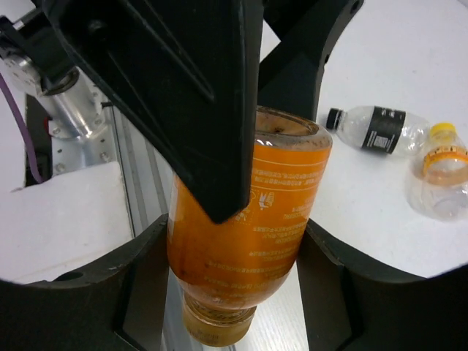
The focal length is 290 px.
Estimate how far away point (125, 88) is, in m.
0.08
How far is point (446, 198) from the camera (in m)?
0.40
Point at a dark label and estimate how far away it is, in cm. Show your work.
Pixel: (387, 121)
Edge pixels: (377, 151), (391, 110)
Apparent size = √((391 - 377)² + (151 - 110)²) = 43 px
True size ≈ 5.9 cm
Depth = focal length · true size / apparent size = 290 · 5.9 / 43 = 39.8 cm
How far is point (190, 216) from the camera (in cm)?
10.4
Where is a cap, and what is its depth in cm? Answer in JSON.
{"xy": [215, 328], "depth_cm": 13.2}
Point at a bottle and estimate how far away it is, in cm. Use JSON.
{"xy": [229, 265], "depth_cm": 10.4}
